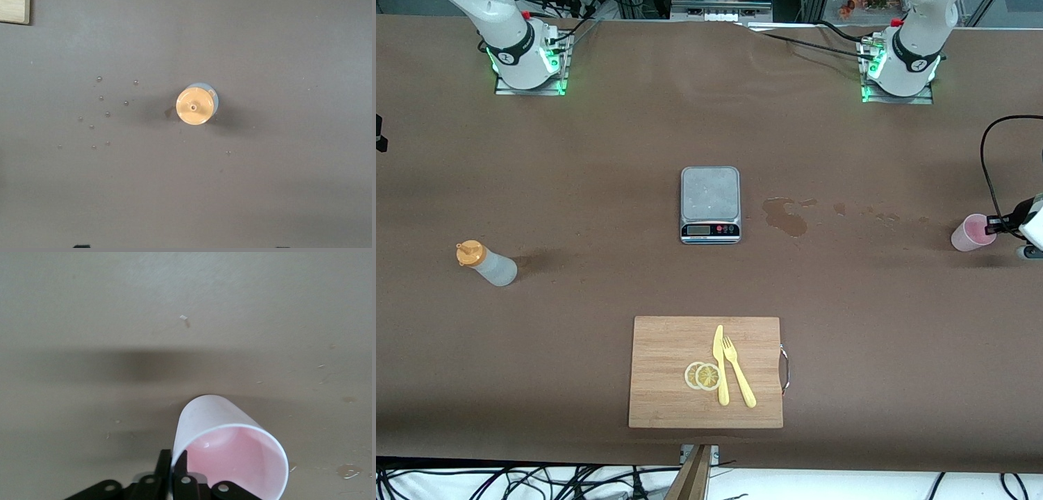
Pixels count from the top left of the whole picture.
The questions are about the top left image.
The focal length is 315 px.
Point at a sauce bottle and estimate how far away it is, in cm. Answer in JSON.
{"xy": [196, 104], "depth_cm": 42.8}
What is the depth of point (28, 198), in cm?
63.2
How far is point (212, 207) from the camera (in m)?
0.629
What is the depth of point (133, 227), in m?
0.638
